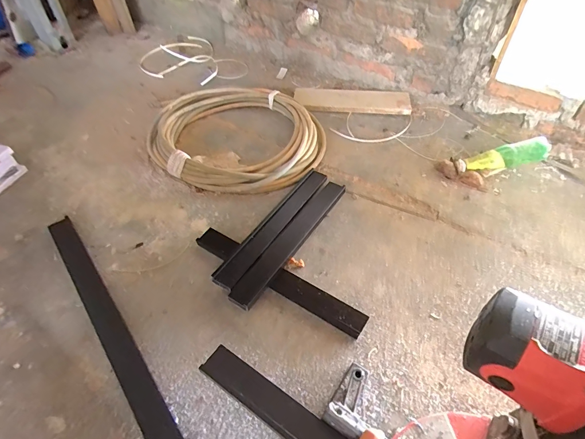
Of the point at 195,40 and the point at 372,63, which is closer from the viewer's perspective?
the point at 372,63

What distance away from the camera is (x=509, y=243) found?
0.735 m

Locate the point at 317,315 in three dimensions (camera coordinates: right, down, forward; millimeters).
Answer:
(44, 173, 631)

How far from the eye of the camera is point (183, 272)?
0.695m

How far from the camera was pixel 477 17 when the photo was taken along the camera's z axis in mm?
874

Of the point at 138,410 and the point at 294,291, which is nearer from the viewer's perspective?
the point at 138,410

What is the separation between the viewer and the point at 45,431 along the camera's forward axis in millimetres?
512

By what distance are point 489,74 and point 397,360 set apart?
825 millimetres

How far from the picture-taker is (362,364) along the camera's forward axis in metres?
0.576

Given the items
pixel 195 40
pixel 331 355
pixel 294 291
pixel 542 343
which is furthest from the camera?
pixel 195 40

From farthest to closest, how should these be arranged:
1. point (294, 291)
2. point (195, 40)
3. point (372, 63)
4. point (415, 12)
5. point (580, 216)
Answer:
point (195, 40), point (372, 63), point (415, 12), point (580, 216), point (294, 291)

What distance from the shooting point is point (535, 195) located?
0.822m

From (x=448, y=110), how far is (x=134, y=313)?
99.5 cm

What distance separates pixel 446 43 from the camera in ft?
3.131

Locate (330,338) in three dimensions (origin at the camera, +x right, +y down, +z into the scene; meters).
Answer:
(0.066, 0.207, 0.608)

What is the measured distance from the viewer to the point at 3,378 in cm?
55.9

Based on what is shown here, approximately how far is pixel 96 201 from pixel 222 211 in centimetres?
29.0

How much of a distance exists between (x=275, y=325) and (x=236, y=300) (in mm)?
82

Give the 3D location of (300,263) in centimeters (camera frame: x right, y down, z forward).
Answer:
(1.6, 8.9, 70.5)

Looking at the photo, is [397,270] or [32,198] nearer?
[397,270]

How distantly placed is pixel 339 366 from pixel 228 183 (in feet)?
1.540

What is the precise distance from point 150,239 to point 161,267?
82 millimetres

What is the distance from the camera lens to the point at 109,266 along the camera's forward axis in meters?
0.695
